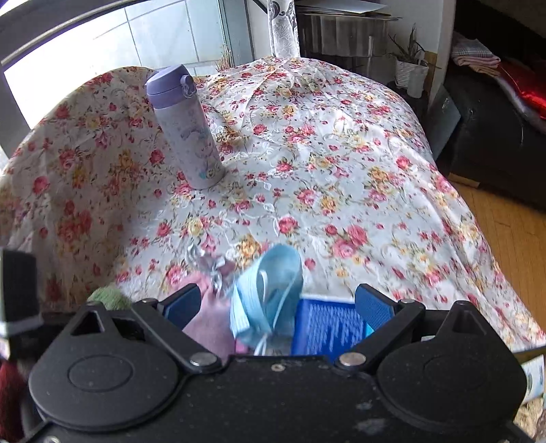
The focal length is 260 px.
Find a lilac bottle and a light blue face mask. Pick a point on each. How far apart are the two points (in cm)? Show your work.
Lilac bottle: at (171, 90), depth ≈ 25.7 cm
Light blue face mask: at (268, 289), depth ≈ 19.3 cm
Offset across the image ≈ 24.6 cm
Depth offset = 25.7 − 19.3 = 6.4 cm
Straight-line distance = √(offset across the image² + depth offset²) = √(24.6² + 6.4²) = 25.4 cm
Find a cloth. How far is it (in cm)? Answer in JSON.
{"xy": [332, 172], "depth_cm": 37.1}
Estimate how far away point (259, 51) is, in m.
1.088
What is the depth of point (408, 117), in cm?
47.0
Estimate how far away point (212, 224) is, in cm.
33.8
